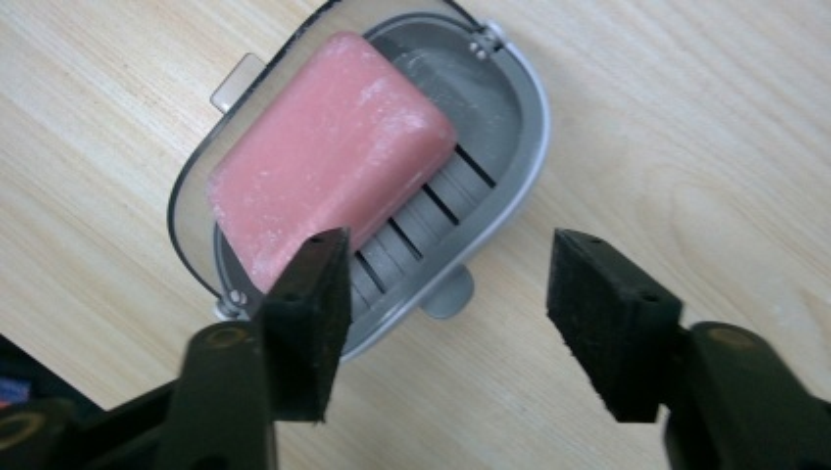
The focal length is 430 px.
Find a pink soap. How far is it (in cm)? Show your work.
Pixel: (343, 145)
Endpoints: (236, 251), (406, 81)
Span in pixels = √((406 - 236)² + (251 - 81)²) = 240 px
Physical span ≈ 8.9 cm
Distance = focal length · physical span / span in pixels = 430 · 8.9 / 240 = 15.9 cm
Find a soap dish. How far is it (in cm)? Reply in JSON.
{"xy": [453, 53], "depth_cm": 16.6}
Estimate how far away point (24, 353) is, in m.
0.23
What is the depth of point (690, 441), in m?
0.07
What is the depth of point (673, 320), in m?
0.07
